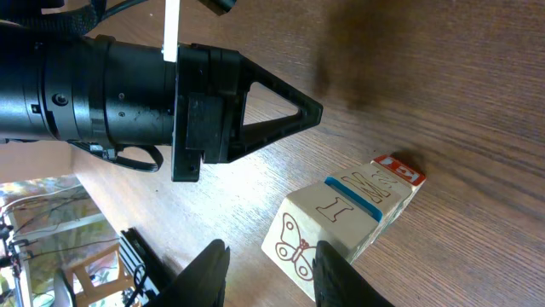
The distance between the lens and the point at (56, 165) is 0.698 m.
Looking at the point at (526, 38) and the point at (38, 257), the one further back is the point at (38, 257).
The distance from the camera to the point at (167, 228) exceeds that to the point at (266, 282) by 0.125 m.
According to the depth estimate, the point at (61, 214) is 1.888 m from the camera.
